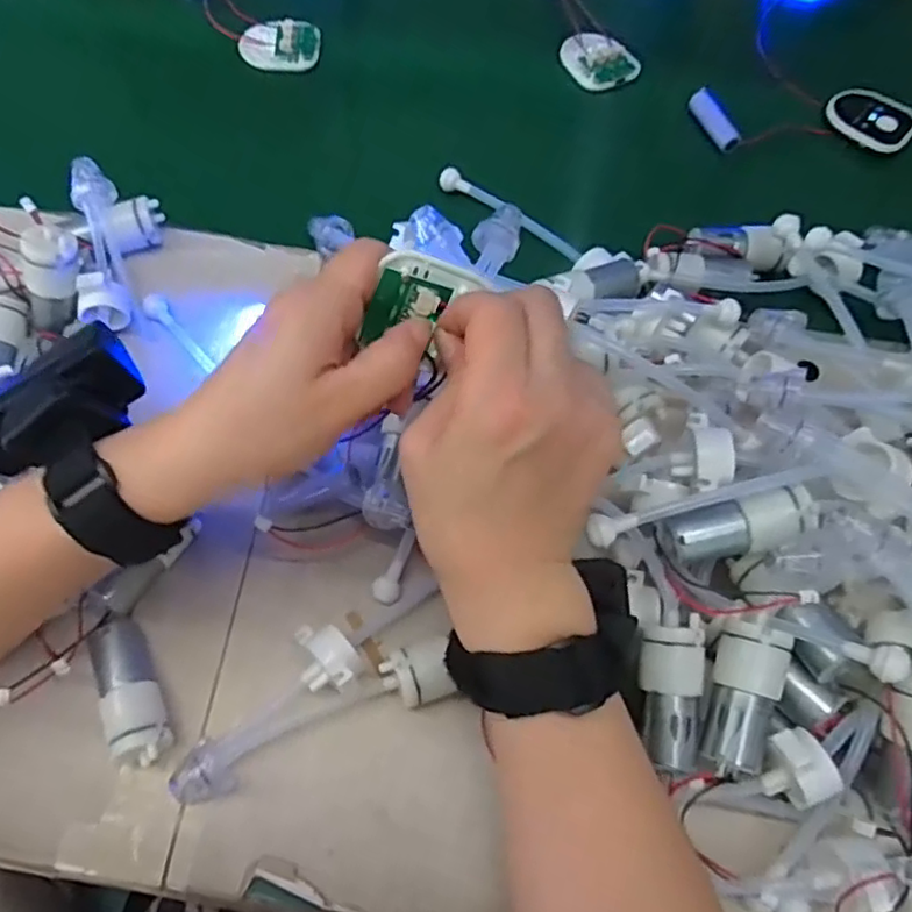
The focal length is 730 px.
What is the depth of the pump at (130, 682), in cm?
32.8
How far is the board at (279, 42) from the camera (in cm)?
53.4
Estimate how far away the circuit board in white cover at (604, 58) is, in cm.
53.9
